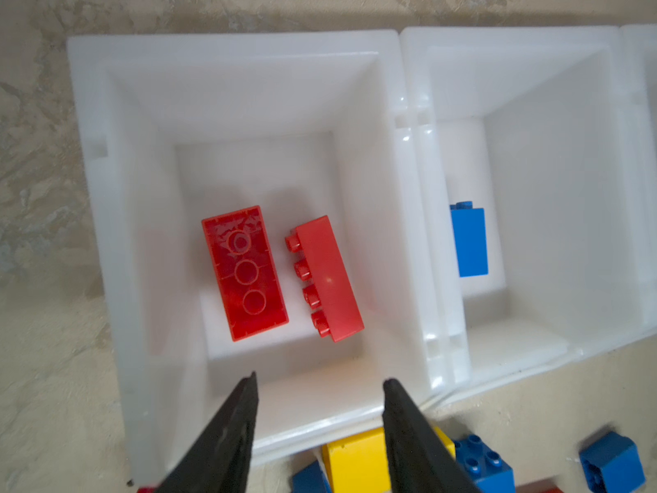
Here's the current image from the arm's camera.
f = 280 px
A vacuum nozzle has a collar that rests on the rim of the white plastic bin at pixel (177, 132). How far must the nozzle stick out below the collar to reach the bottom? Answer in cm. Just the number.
7
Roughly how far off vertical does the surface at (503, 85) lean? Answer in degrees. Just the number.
0
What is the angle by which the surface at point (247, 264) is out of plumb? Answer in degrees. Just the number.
87
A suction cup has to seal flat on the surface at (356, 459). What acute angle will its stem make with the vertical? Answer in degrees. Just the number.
2
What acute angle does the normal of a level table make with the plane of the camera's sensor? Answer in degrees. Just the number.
77
